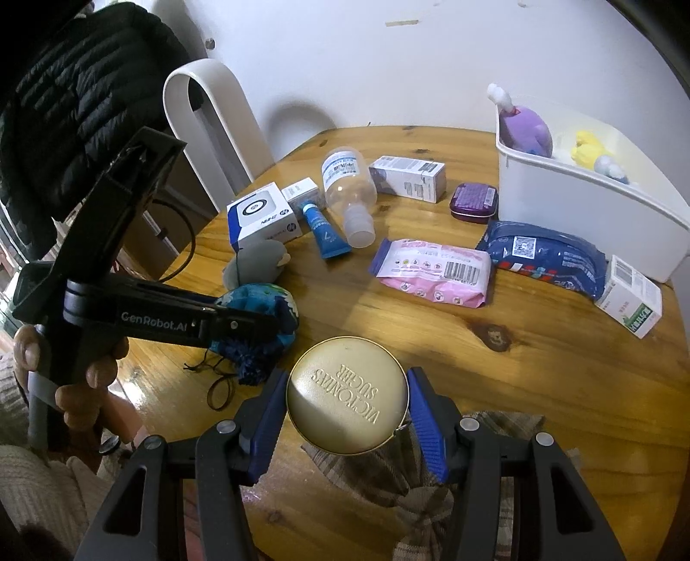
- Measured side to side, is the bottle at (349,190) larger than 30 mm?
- yes
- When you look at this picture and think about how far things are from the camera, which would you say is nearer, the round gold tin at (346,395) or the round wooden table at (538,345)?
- the round gold tin
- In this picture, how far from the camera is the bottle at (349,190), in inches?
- 9.8 in
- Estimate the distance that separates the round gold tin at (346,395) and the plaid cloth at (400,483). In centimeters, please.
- 6.3 cm
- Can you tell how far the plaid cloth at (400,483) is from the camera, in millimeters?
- 110 mm
